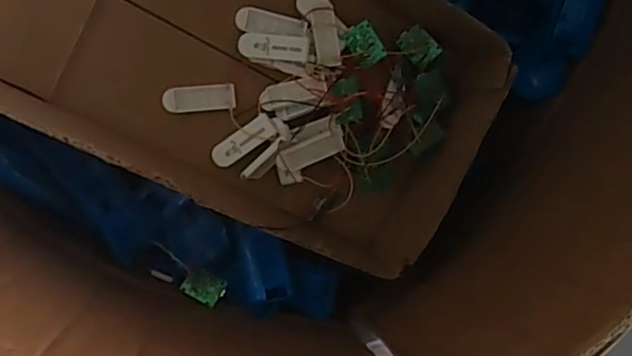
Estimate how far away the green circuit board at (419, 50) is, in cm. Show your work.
Edge pixels: (404, 31), (432, 62)
Real size ≈ 3.7 cm
Size in pixels = √((432 − 404)² + (62 − 31)²) = 42 px
Focal length ≈ 610 px
Distance = focal length × real size / size in pixels = 610 × 3.7 / 42 = 53.7 cm
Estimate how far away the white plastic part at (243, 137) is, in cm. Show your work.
Edge pixels: (213, 161), (271, 121)
Real size ≈ 6.2 cm
Size in pixels = √((271 − 213)² + (161 − 121)²) = 70 px
Distance = focal length × real size / size in pixels = 610 × 6.2 / 70 = 54.0 cm
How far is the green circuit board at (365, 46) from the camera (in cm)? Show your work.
Edge pixels: (352, 26), (375, 63)
Real size ≈ 3.9 cm
Size in pixels = √((375 − 352)² + (63 − 26)²) = 44 px
Distance = focal length × real size / size in pixels = 610 × 3.9 / 44 = 54.1 cm
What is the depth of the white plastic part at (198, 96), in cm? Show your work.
Edge pixels: (161, 101), (235, 95)
Real size ≈ 6.3 cm
Size in pixels = √((235 − 161)² + (101 − 95)²) = 74 px
Distance = focal length × real size / size in pixels = 610 × 6.3 / 74 = 51.9 cm
